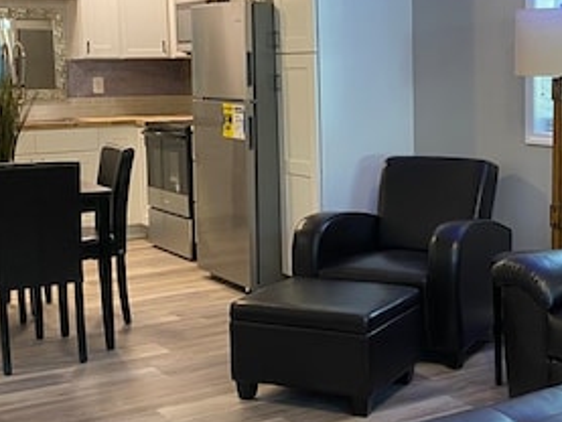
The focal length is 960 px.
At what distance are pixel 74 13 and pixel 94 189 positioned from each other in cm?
351

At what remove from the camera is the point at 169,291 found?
5843 millimetres

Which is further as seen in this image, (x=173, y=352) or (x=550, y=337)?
(x=173, y=352)

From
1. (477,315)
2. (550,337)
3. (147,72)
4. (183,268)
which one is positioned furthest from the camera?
(147,72)

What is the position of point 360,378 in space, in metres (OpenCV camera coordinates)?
(0.30, 0.62, 3.58)

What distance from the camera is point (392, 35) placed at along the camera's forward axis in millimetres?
5310

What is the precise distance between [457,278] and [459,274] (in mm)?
20

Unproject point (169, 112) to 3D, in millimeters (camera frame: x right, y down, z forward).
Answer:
(-954, -854, 8427)

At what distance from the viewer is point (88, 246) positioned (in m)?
4.79

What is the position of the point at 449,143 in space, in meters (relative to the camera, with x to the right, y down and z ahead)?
(0.92, -0.37, 5.16)

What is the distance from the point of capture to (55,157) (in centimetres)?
727

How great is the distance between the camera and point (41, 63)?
25.9ft

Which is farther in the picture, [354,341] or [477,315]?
[477,315]

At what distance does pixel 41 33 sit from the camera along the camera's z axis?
25.8 feet

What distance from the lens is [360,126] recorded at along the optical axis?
5270 millimetres

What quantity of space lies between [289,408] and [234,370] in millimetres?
273

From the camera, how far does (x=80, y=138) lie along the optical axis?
7250 millimetres

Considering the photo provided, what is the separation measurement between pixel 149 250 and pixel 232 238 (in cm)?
148

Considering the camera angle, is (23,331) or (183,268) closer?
(23,331)

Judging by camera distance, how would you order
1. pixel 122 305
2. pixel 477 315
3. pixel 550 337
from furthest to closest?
pixel 122 305 > pixel 477 315 > pixel 550 337

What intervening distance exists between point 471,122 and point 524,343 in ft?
6.20

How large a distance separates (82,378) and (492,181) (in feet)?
6.82

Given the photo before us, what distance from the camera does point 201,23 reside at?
5.90m
